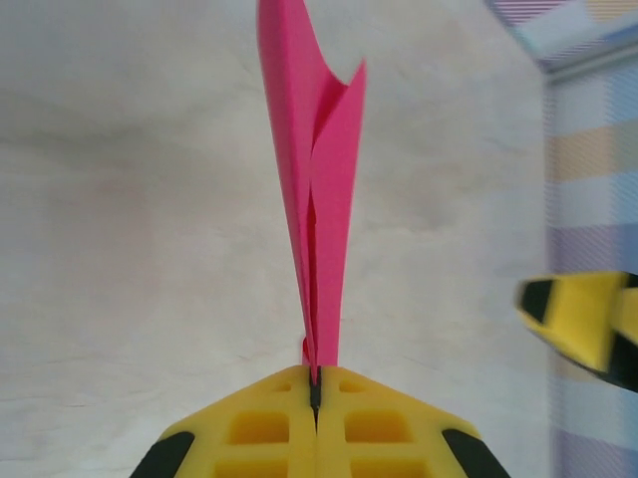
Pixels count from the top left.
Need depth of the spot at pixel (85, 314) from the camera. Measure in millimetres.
190
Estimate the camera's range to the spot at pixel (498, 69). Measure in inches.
21.4
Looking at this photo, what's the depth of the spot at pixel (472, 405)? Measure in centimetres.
44.2
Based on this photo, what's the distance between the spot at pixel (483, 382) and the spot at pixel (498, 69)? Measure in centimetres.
42.2
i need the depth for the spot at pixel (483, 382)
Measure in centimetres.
46.4
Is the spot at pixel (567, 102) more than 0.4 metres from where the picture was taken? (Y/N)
Y
